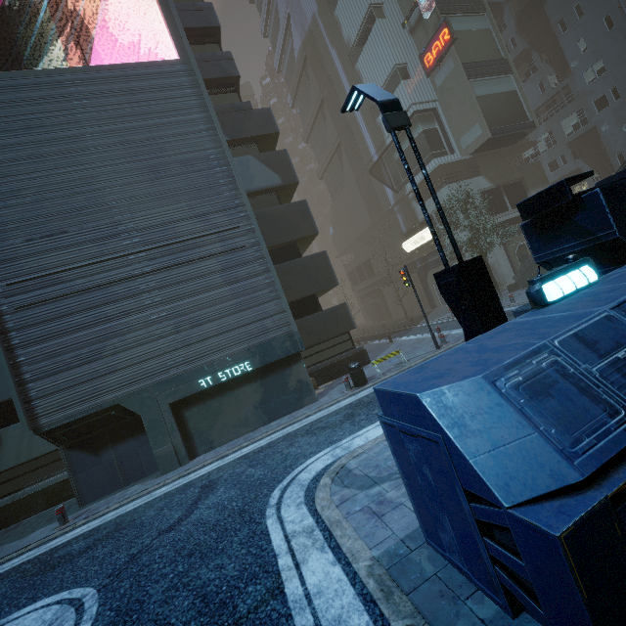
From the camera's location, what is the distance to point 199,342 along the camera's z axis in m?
11.6

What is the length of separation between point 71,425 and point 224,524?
765 centimetres

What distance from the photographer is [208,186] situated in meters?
12.6

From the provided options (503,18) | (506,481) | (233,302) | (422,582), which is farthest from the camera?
(503,18)

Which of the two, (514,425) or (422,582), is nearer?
(514,425)

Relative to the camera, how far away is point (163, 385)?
1104 cm

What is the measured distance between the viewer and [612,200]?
20.5 feet

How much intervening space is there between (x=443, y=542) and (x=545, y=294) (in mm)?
3495

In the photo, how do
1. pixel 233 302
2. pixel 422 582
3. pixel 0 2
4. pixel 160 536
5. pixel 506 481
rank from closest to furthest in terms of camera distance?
pixel 506 481
pixel 422 582
pixel 160 536
pixel 233 302
pixel 0 2

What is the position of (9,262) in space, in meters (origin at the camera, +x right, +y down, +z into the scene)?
(-10.01, -1.66, 10.32)

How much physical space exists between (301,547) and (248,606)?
961 mm

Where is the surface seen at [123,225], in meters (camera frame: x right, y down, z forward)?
(-6.93, -3.21, 11.46)

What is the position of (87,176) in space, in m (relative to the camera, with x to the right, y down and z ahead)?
(-8.19, -4.96, 11.37)

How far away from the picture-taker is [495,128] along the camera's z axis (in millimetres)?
25641

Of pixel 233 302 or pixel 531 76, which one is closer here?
pixel 233 302

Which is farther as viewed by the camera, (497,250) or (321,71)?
(321,71)

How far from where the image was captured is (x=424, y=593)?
318 centimetres

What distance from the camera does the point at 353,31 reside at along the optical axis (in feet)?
101

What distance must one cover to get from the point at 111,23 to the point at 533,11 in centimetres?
4374

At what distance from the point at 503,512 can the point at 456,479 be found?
17.2 inches

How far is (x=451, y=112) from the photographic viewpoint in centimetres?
2744

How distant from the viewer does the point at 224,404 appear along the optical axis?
1173cm

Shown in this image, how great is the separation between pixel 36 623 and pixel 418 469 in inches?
271
